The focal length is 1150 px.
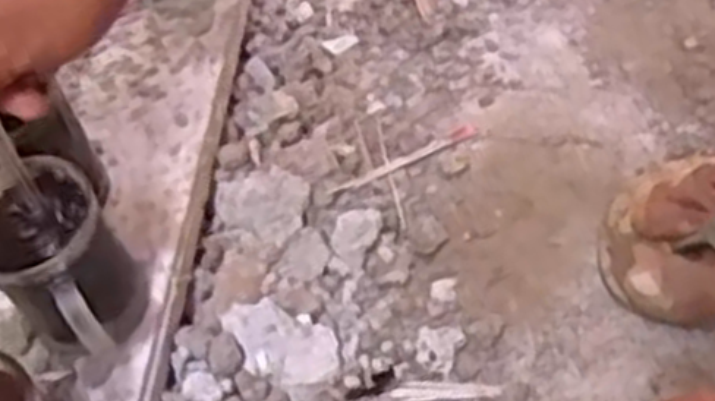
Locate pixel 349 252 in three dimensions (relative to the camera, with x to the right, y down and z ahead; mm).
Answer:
(-5, 30, 673)

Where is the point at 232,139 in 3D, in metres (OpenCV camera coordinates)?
(-0.079, -0.038, 0.725)

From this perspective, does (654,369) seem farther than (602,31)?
No

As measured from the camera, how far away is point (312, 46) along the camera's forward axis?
772mm

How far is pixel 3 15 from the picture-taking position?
48.1 centimetres

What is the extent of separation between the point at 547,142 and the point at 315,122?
0.146 meters

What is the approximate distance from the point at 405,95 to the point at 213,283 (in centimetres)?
17.7

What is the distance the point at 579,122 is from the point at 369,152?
133mm

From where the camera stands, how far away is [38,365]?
0.619 meters

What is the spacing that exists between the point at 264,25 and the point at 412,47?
10.3 centimetres

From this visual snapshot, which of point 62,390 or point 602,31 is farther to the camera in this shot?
point 602,31

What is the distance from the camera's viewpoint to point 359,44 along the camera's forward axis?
76.8 centimetres

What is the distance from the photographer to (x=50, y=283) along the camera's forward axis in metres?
0.551

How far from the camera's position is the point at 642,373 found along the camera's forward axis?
0.631 m

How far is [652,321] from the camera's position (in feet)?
2.106

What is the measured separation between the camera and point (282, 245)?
2.221 ft

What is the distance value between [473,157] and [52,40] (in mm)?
297

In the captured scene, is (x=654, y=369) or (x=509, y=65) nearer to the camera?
(x=654, y=369)

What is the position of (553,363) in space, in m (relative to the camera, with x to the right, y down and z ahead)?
(0.109, 0.091, 0.638)

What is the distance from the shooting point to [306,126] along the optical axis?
72.7 cm
